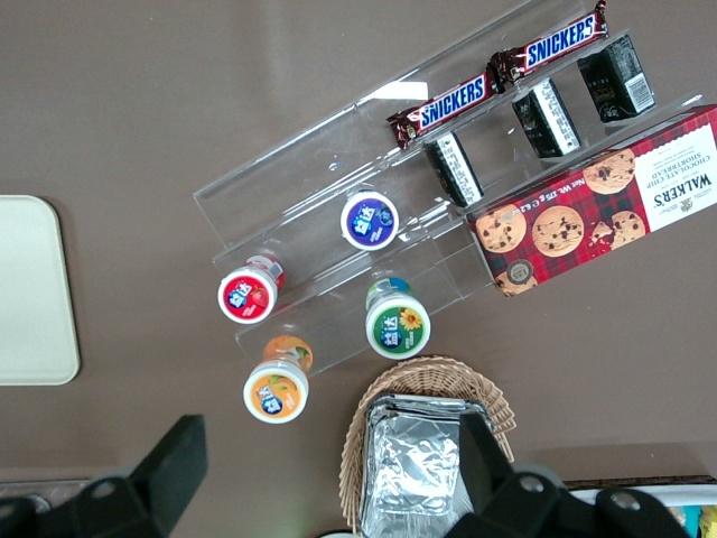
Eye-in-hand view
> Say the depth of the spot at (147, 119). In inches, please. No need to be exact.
It's about 21 inches away.
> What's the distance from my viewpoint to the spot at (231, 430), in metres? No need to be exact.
Estimated at 0.63 metres.
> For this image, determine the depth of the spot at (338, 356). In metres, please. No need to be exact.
0.55 metres, roughly.
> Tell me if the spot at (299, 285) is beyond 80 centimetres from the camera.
nope
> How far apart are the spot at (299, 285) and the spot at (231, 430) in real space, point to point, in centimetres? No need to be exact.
roughly 24 centimetres
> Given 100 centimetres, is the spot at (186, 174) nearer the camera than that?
yep
